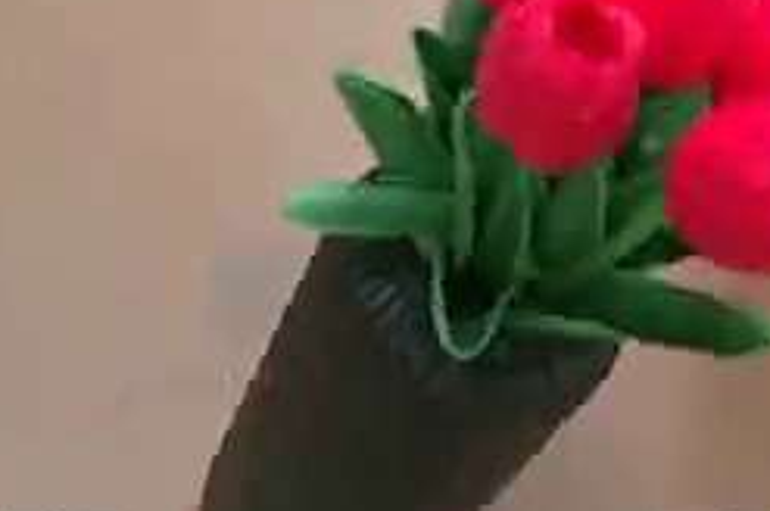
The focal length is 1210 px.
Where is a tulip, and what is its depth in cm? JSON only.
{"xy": [565, 48], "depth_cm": 22.5}
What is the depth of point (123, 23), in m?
0.62
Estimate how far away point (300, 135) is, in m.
0.62
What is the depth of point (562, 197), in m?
0.27
